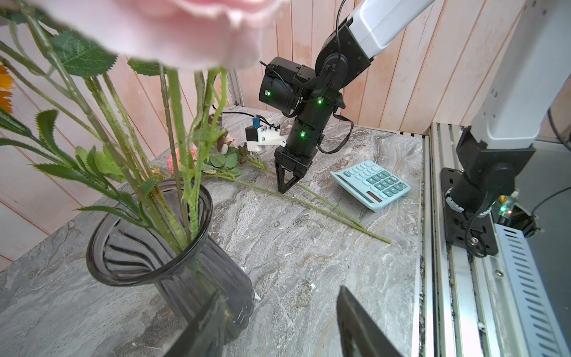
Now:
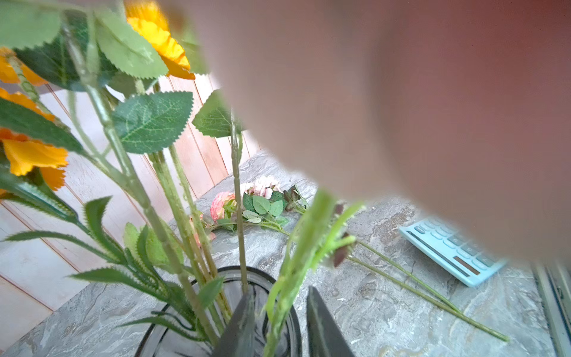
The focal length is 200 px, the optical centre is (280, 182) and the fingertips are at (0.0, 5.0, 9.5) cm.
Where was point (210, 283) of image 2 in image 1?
[148, 183]
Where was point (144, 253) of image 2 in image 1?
[94, 166]
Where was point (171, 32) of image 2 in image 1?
out of view
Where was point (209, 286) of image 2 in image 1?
[147, 183]
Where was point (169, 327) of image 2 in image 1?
[120, 216]
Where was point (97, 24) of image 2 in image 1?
out of view
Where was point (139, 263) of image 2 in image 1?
[89, 172]
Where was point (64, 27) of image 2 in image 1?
out of view
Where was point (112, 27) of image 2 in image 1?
out of view
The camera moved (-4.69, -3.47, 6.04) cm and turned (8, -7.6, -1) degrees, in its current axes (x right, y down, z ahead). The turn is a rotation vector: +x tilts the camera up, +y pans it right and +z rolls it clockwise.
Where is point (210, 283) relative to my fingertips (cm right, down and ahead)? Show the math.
Match in image 1: (148, 183)
Lens distortion: small
Corrected for the turn = (148, 183) rotated by (-8, 7.6, 1) degrees = (182, 208)
Shift in y = 208 - 283 = -75 px
Pixels from centre = 208 - 182 = 26 px
Depth = (focal length * move down - pixels from centre * move ahead) / shift = (200 * (-3.47) - 26 * 6.04) / (-75) = (-694 - 157.04) / (-75) = -851.04 / (-75) = 11.3 cm
Right of the camera: about -3.9 cm
Down from the camera: about 5.3 cm
Offset = (right, down, depth) - fingertips = (-3.9, 5.3, 11.3) - (0.0, 5.0, 9.5) = (-3.9, 0.3, 1.8) cm
Between the fingers? maybe
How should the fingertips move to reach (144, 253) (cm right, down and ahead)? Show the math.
Match in image 1: (94, 166)
Lens distortion: small
Corrected for the turn = (94, 166) rotated by (-8, 7.6, 1) degrees = (139, 192)
Shift in y = 192 - 253 = -61 px
Pixels from centre = 192 - 182 = 10 px
Depth = (focal length * move down - pixels from centre * move ahead) / shift = (200 * (-3.47) - 10 * 6.04) / (-61) = (-694 - 60.4) / (-61) = -754.4 / (-61) = 12.4 cm
Right of the camera: about -8.5 cm
Down from the camera: about 4.1 cm
Offset = (right, down, depth) - fingertips = (-8.5, 4.1, 12.4) - (0.0, 5.0, 9.5) = (-8.5, -0.9, 2.9) cm
Between the fingers? no
